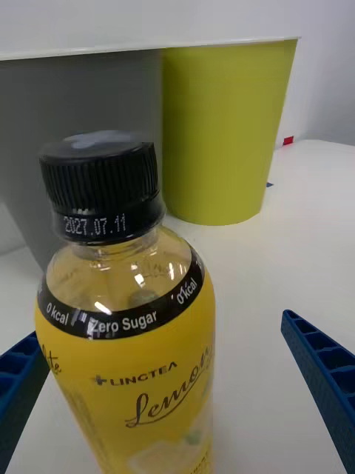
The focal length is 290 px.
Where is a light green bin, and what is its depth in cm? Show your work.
Pixel: (225, 126)
Opposite edges: (229, 44), (230, 223)
Apparent size = sqrt((230 - 229)^2 + (223 - 44)^2) = 179 px
Real size ≈ 22.5 cm
Distance from the camera = focal length * real size / apparent size = 290 * 22.5 / 179 = 36.5 cm
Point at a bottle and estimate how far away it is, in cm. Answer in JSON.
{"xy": [126, 349], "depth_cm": 7.7}
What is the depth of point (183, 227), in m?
0.44
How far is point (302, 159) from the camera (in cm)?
64.3
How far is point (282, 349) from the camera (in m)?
0.25
